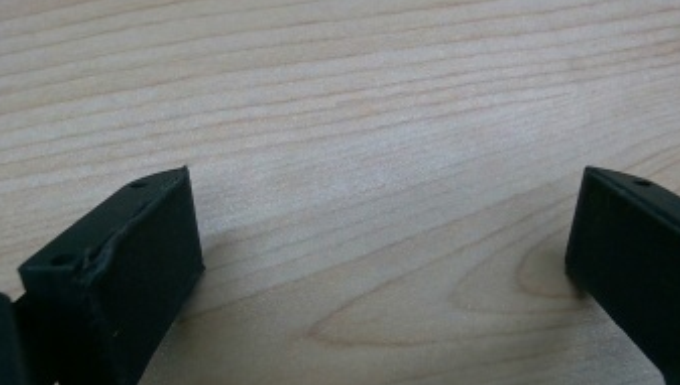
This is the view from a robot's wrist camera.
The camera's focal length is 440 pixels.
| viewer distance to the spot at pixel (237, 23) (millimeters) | 133 |
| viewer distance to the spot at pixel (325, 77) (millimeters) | 124 |
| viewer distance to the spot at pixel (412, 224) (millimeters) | 105 |
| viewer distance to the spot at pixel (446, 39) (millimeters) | 129 |
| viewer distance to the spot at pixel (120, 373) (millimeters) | 65 |
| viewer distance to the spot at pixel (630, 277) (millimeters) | 74 |
